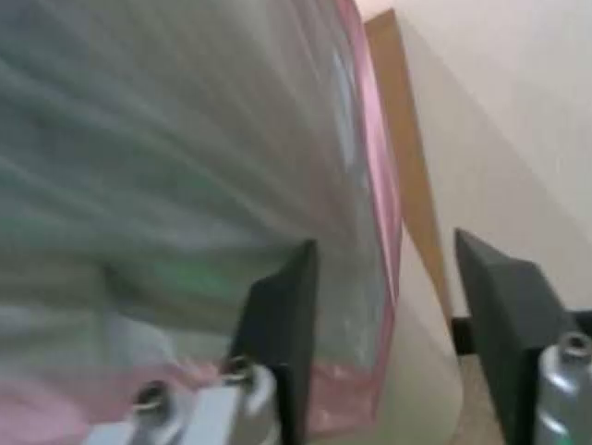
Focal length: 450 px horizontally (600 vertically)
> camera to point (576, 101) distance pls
21.4 inches
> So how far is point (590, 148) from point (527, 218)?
4.4 inches
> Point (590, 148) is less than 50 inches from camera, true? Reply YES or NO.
YES
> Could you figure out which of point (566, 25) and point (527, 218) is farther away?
point (527, 218)
